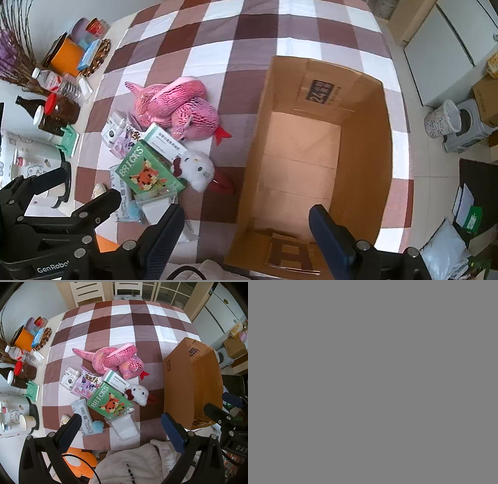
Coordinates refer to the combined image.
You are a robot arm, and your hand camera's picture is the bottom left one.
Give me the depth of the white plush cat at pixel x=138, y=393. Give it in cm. Its depth is about 28.4 centimeters.
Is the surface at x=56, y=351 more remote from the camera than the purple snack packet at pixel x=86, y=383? Yes.
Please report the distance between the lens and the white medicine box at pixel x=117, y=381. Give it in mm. I'd say 288 millimeters.
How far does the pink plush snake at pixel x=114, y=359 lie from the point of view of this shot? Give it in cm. Maybe 25.4 centimeters.
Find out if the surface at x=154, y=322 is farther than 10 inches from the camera Yes.
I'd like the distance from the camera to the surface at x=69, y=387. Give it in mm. Somewhere near 302 millimeters.
